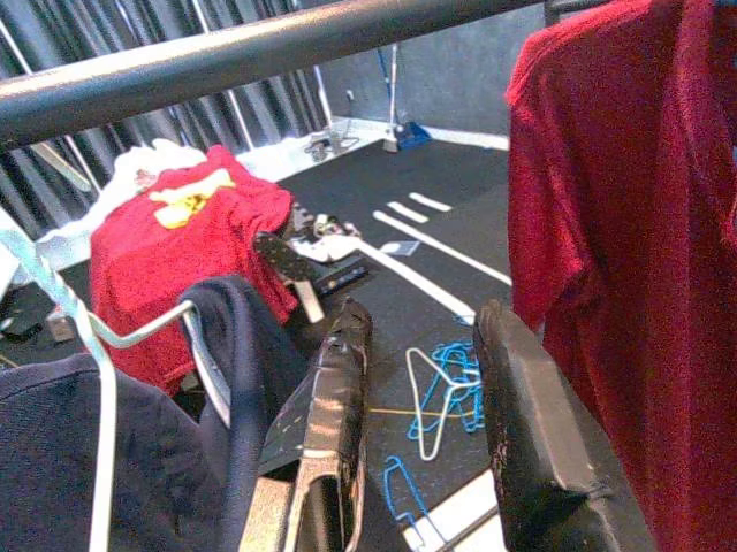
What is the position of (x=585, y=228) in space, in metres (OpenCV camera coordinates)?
(0.189, -0.042, 0.412)

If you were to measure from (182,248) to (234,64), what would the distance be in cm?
108.3

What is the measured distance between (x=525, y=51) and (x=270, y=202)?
1.012 meters

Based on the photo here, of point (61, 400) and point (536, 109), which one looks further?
point (536, 109)

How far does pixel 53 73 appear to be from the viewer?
0.156 m

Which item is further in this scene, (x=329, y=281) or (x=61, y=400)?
(x=329, y=281)

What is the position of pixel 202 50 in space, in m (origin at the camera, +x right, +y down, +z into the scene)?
(-0.063, -0.083, 0.171)

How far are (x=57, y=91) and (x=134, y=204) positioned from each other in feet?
4.475

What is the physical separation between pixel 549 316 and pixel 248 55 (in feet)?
1.328

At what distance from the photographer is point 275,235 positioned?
3.836 ft

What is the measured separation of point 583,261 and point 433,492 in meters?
0.691

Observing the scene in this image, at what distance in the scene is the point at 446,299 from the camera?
4.573ft

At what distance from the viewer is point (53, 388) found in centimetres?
24.8

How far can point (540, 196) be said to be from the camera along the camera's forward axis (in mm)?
409

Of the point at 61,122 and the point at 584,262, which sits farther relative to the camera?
the point at 584,262

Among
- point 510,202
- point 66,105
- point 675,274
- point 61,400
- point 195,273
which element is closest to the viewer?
point 66,105

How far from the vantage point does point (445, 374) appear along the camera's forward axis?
45.82 inches

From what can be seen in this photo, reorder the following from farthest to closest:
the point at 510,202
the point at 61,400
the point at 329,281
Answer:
the point at 329,281, the point at 510,202, the point at 61,400

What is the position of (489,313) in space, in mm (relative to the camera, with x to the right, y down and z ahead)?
(24, 8, 93)

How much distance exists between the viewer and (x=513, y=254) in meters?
0.450

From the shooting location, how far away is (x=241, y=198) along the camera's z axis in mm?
1245

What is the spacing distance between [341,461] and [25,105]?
0.161 m

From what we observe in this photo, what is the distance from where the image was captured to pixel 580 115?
36.3 centimetres
